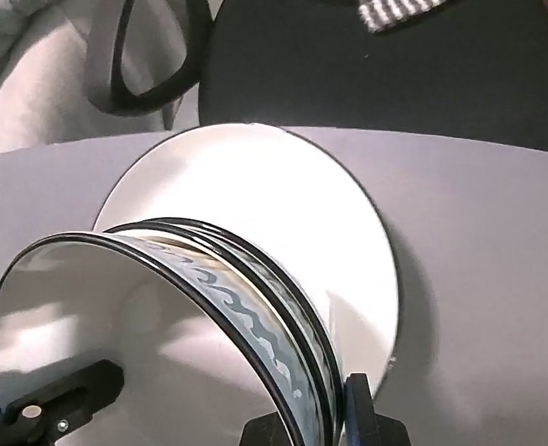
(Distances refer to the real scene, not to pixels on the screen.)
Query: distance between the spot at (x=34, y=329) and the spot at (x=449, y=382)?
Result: Around 19.1 centimeters
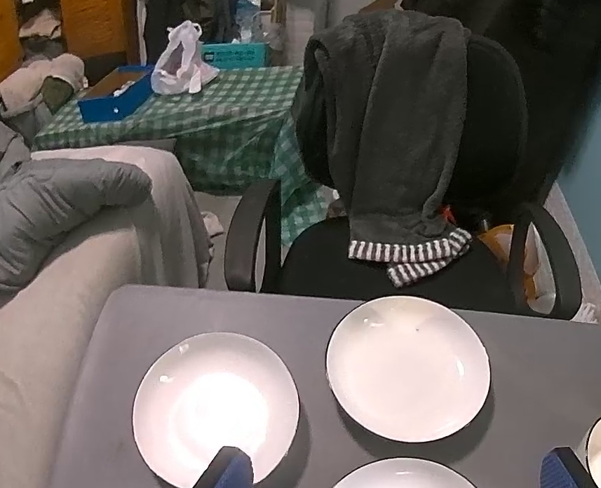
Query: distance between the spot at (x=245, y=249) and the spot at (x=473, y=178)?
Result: Around 44.5 centimeters
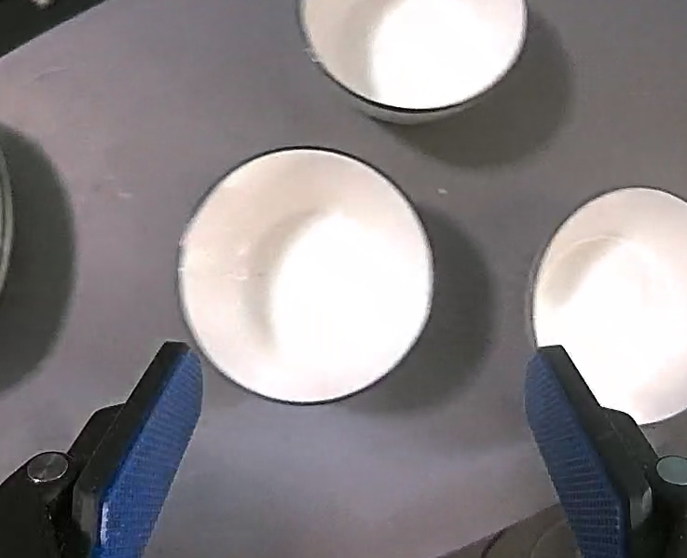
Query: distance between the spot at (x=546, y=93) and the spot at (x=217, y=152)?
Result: Around 17.6 centimeters
